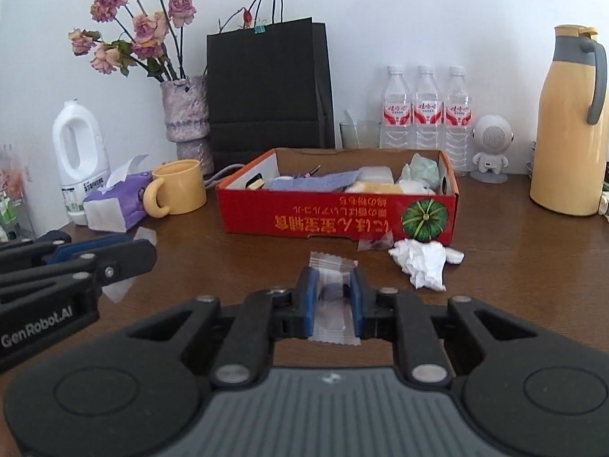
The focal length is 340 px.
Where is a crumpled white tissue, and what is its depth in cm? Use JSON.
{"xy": [418, 258], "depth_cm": 35.9}
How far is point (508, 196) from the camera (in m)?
0.564
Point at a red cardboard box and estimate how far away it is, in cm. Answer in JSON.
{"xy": [331, 218], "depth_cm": 44.1}
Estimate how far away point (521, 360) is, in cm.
5.5
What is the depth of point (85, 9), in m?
0.782
